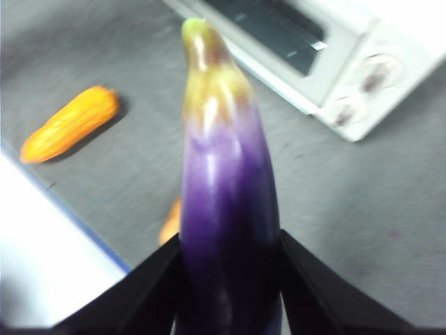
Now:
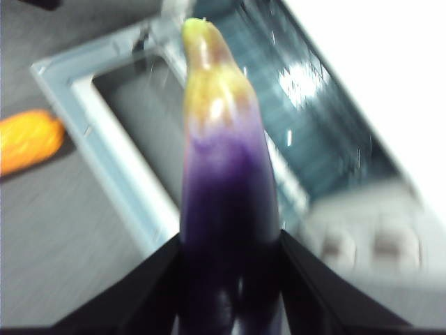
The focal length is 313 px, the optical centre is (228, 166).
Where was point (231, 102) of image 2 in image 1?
moved
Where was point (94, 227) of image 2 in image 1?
[155, 160]
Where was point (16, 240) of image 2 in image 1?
[104, 180]
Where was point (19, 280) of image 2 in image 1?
[113, 206]
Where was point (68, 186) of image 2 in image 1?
[130, 137]
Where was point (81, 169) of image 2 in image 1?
[135, 124]
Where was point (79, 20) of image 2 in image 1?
[106, 25]
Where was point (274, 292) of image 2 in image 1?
on the gripper
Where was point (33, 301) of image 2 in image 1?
[126, 217]
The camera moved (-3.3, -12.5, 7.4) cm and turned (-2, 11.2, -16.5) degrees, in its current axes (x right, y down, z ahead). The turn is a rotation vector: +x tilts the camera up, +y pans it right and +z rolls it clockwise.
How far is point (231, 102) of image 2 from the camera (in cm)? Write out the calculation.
In image 1: it moved, so can't triangulate
Depth ≈ 9.0 cm
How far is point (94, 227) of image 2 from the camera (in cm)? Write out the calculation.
In image 1: (155, 160)
Lens distortion: small
With the camera's turn undone = (155, 160) rotated by (2, -11.2, 16.5) degrees = (94, 117)
Parallax in y = 117 − 227 = -110 px
Pixels from centre = 117 − 166 = -49 px
Depth = (focal length × move down − pixels from centre × move ahead) ÷ parallax = (313 × (-12.5) − (-49) × 7.4) ÷ (-110) = (-3912.5 − (-362.6)) ÷ (-110) = -3549.9 ÷ (-110) = 32.3 cm
